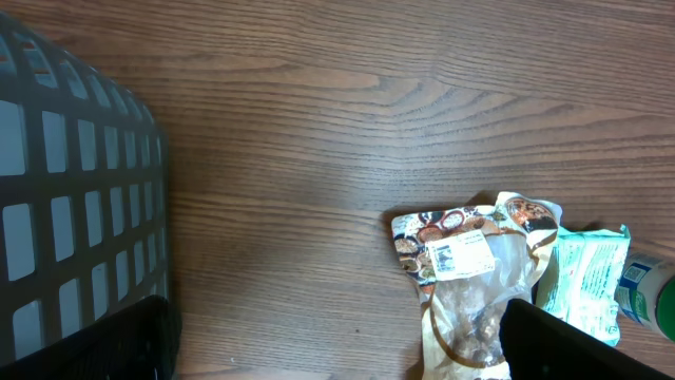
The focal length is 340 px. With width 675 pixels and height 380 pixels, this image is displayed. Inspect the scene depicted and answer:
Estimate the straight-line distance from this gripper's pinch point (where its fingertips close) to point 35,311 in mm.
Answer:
122

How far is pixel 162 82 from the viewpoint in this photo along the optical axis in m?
0.300

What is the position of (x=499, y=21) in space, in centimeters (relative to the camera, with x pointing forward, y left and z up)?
(31.2, -14.7, 15.6)

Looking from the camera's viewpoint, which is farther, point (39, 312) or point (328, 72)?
point (328, 72)

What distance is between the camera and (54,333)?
0.141 meters

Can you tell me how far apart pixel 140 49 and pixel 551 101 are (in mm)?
377

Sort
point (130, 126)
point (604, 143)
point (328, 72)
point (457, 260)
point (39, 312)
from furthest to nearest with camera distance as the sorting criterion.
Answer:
point (604, 143)
point (328, 72)
point (457, 260)
point (130, 126)
point (39, 312)

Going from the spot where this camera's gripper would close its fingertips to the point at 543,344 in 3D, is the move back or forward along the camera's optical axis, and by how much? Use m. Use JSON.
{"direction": "back", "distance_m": 0.019}

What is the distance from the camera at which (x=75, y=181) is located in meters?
0.159

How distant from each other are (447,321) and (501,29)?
276mm

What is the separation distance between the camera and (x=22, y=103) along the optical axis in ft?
0.423

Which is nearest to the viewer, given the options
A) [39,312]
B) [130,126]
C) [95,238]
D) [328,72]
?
[39,312]

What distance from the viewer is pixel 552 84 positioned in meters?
0.320

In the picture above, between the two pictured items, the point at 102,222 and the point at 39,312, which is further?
the point at 102,222

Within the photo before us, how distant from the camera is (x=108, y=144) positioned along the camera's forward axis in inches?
7.53

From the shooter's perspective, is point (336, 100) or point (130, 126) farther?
point (336, 100)

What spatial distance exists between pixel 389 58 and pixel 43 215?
0.892 feet

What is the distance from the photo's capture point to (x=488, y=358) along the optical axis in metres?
0.302

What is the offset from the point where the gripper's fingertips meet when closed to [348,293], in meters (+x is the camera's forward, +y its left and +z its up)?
(0.231, -0.010, -0.064)

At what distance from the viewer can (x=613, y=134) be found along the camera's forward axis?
0.328m

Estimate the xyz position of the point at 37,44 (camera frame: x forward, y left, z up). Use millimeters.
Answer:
(150, 133, 65)

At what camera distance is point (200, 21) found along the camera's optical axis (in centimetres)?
29.7

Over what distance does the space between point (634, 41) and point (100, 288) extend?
0.470m

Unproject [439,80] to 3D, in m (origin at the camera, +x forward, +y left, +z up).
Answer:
(0.314, -0.092, 0.102)

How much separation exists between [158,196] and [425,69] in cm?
25.4

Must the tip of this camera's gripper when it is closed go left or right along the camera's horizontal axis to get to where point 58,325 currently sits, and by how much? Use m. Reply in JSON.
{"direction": "left", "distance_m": 0.118}

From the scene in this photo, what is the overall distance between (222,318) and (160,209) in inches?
4.69
